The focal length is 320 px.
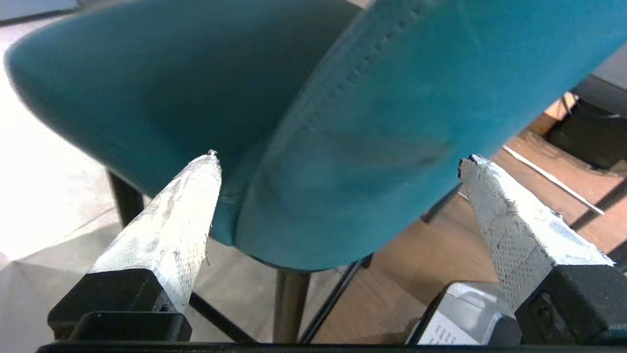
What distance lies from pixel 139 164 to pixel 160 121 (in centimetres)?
3.8

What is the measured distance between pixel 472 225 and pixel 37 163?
54.39 inches

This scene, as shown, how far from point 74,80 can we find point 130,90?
0.05 meters

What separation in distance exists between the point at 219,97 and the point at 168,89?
0.04 metres

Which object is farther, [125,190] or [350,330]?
[350,330]

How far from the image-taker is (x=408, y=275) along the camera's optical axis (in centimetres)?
89.5

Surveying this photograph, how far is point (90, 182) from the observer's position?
92.6 cm

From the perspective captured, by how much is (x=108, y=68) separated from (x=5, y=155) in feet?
3.22

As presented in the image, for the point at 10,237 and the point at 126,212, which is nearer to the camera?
the point at 126,212

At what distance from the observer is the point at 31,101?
27.1 centimetres

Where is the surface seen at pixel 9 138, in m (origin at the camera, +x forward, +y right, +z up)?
(0.978, -0.950, 0.135)

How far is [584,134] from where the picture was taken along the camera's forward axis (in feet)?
4.18

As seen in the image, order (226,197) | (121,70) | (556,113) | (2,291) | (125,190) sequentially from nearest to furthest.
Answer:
(226,197) → (121,70) → (125,190) → (2,291) → (556,113)

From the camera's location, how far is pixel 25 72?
27.6 centimetres

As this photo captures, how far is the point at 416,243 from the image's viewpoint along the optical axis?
0.98 meters

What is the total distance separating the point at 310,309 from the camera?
2.543ft

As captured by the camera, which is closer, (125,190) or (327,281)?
(125,190)

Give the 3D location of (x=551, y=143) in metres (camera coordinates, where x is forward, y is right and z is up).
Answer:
(1.391, 1.047, 0.165)

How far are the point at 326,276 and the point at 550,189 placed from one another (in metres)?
1.04

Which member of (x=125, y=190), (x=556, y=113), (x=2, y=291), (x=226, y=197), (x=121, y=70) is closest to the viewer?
(x=226, y=197)

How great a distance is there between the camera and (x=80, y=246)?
2.566ft

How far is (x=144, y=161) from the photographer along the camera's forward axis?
0.786ft

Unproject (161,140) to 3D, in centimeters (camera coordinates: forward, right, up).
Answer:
(24.3, -11.7, 3.1)
